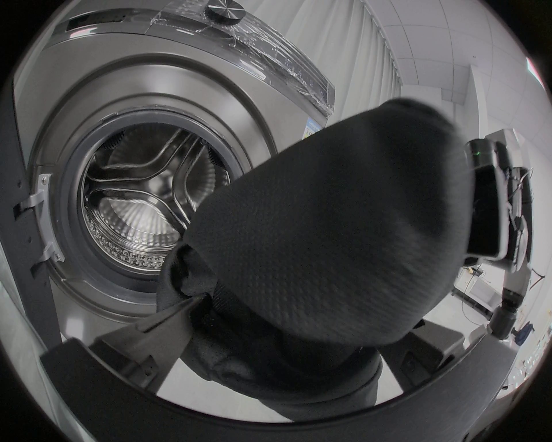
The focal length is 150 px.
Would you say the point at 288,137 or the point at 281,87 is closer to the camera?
the point at 281,87

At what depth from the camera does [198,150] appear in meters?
0.421

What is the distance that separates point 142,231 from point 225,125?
0.446 meters

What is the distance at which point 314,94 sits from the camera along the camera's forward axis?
24.8 centimetres

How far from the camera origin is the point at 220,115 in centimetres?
18.7

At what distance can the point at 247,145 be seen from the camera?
0.234 m

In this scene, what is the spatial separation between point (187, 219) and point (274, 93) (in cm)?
47.8

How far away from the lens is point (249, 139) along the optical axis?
0.762ft

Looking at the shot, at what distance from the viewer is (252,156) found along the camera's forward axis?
25.0 centimetres

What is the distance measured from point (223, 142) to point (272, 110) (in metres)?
0.104

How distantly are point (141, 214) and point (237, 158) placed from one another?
16.30 inches

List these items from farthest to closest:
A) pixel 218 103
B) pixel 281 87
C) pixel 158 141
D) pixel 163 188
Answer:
pixel 163 188, pixel 158 141, pixel 281 87, pixel 218 103

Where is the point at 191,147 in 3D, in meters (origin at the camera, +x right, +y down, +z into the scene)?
(-0.261, -0.226, 0.397)

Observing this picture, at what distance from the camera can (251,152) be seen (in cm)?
24.5

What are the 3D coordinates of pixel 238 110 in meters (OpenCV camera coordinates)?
(-0.059, -0.172, 0.196)

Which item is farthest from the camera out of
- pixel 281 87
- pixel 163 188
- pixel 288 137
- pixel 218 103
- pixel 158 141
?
pixel 163 188

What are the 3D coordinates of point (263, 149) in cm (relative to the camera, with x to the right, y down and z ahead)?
(-2.3, -12.9, 25.4)

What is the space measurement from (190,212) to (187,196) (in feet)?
0.208

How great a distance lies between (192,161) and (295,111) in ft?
1.156

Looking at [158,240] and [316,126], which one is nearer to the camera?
[316,126]

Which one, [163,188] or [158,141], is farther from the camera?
[163,188]

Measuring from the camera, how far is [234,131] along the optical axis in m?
0.212

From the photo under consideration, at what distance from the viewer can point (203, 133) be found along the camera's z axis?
182 mm
